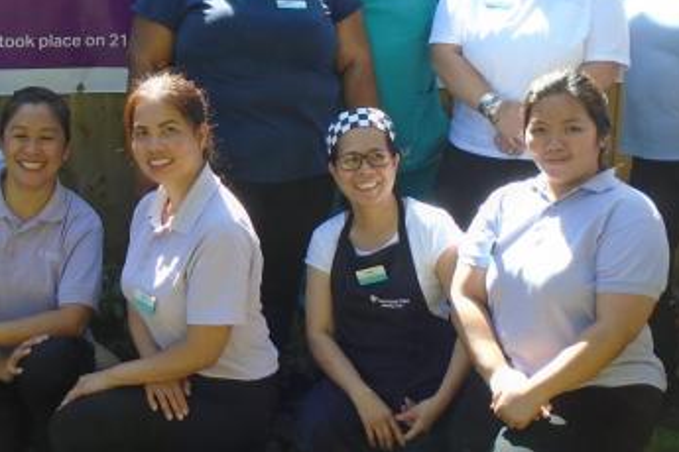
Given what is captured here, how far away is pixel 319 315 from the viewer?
12.1 ft

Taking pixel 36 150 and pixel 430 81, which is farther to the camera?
pixel 430 81

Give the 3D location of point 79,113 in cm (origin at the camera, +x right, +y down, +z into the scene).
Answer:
(-103, -45, 476)

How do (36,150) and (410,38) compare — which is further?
(410,38)

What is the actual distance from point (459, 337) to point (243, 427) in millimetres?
689

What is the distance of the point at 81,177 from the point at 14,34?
0.65m

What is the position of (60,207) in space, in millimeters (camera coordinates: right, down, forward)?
(-877, -59, 3757)

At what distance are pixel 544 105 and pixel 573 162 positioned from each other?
0.17m

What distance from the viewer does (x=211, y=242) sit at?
11.0 feet

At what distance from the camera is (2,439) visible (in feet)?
12.2

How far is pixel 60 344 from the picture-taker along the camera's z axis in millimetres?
3724

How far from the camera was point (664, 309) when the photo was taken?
4.46 metres

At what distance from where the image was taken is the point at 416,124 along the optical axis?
14.3ft

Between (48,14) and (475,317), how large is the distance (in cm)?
219

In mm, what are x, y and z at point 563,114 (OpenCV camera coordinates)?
(591, -294, 3221)

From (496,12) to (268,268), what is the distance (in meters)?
1.13

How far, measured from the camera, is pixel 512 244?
11.0 ft

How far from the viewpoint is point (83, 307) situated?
149 inches

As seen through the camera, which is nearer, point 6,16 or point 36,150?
point 36,150

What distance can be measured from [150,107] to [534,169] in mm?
1348

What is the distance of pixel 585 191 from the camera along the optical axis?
327 cm
